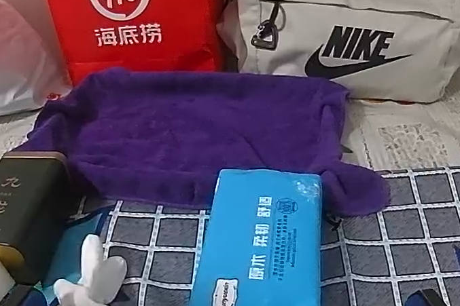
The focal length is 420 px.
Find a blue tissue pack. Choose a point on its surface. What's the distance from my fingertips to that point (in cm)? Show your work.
Where the fingertips would meet: pixel (229, 285), depth ≈ 12.9 cm
Blue tissue pack: pixel (256, 295), depth ≈ 26.3 cm
Forward = object depth − fingertip depth = 26.3 − 12.9 = 13.4 cm
Right of the fingertips ≈ 1.9 cm
Down from the fingertips ≈ 4.5 cm
Total distance = √(forward² + right² + down²) = √(13.4² + 1.9² + 4.5²) = 14.3 cm
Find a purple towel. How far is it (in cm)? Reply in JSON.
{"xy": [139, 136], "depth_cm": 50.0}
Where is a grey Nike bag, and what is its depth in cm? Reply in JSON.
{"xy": [388, 26], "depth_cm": 49.0}
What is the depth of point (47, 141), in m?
0.441
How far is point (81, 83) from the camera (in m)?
0.553
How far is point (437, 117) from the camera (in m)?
0.515
